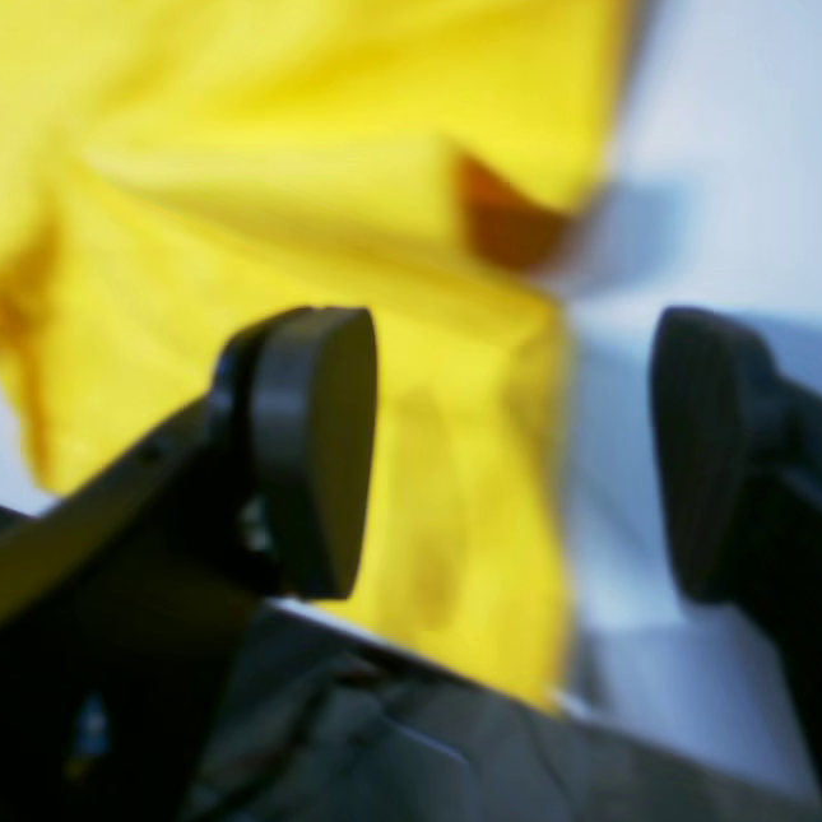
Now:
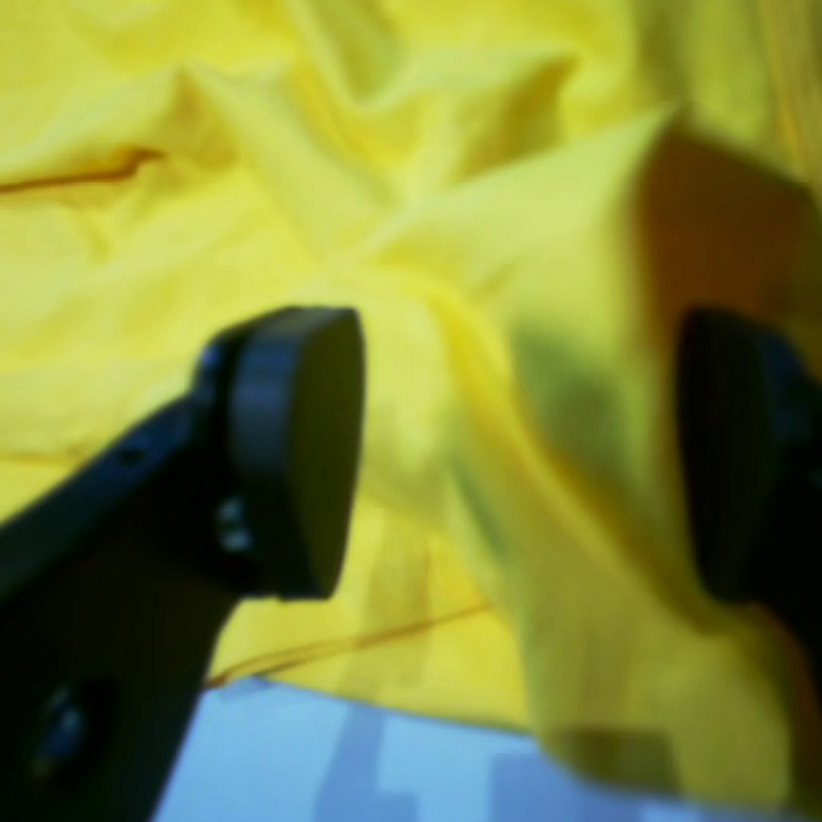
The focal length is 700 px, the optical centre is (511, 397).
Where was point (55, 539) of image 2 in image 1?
on the gripper
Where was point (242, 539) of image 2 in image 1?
on the gripper
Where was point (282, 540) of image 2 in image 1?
on the gripper
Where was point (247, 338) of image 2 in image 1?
on the gripper
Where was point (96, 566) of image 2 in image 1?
on the gripper
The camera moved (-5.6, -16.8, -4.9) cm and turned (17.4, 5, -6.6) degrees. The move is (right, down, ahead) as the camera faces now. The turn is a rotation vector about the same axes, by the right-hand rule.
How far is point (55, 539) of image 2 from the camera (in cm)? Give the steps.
Same point in image 1: it moves with the camera, so can't triangulate
Depth ~ 6.5 cm
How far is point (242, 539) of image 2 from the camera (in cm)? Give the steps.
Same point in image 1: it moves with the camera, so can't triangulate
Depth ~ 8.8 cm
